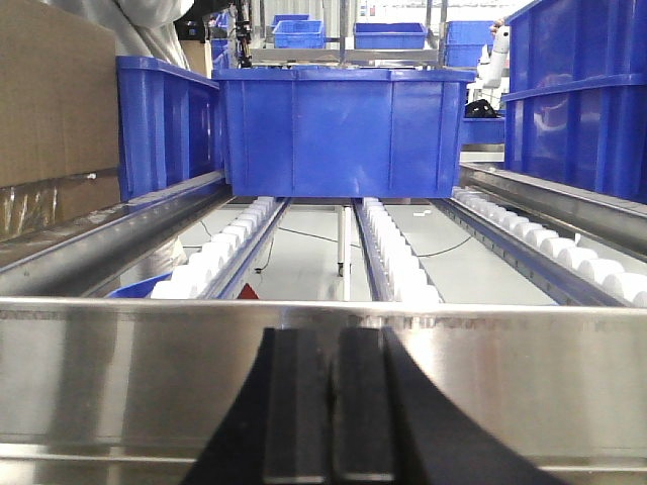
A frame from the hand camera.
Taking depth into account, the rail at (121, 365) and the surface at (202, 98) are 0.641 metres apart.
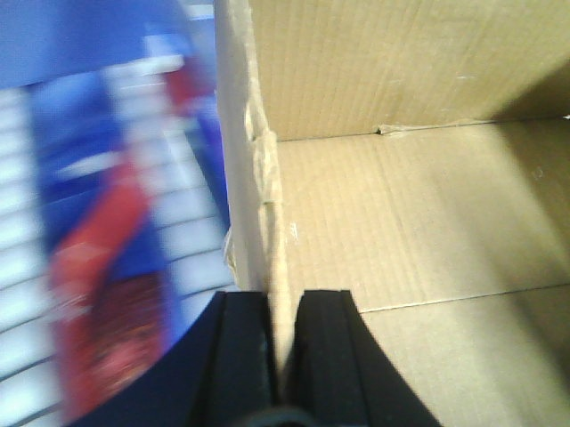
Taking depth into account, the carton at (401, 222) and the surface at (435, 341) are 0.087 metres apart.
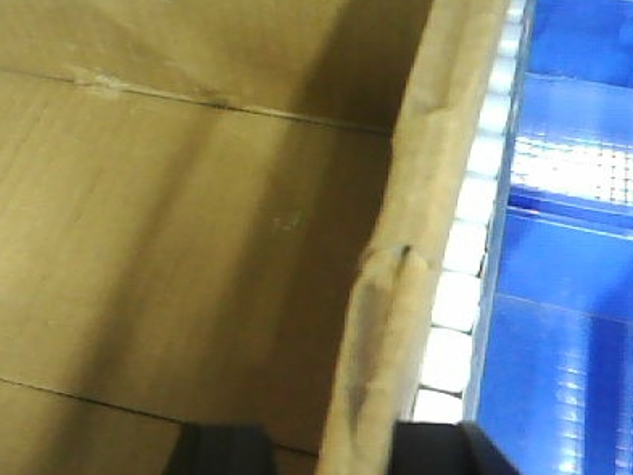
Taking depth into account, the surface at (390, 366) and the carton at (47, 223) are 0.262 metres apart.
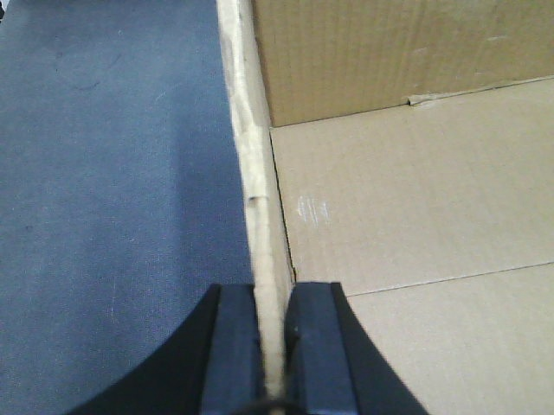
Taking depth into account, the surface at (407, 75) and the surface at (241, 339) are 0.276 metres apart.
